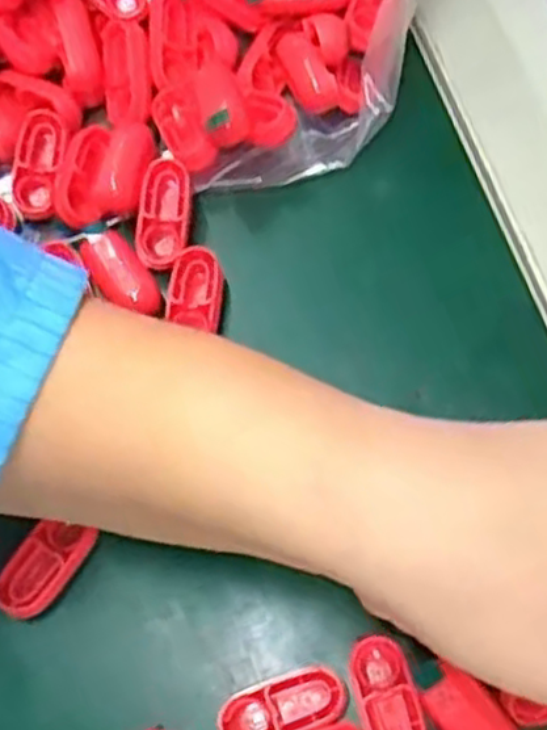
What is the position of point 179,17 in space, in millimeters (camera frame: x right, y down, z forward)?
(-31, -115, 305)

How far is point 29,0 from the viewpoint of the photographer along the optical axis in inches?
12.12

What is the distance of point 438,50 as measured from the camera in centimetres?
29.4

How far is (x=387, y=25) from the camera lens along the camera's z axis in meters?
0.28

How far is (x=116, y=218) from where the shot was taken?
0.954 feet

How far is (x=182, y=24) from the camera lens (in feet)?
1.00

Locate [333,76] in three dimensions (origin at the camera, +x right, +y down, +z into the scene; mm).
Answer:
(20, -91, 288)

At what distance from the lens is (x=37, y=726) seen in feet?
0.80

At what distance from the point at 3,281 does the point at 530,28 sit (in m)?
0.20

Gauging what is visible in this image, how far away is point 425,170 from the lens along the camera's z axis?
1.019 ft

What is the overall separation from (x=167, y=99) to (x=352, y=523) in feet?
0.61

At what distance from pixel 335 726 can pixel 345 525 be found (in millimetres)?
83

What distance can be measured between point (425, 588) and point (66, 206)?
0.18 metres

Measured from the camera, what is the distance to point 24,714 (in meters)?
0.24

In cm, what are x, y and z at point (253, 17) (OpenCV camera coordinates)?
(-0.6, -11.6, 30.6)

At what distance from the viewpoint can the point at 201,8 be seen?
0.30 metres
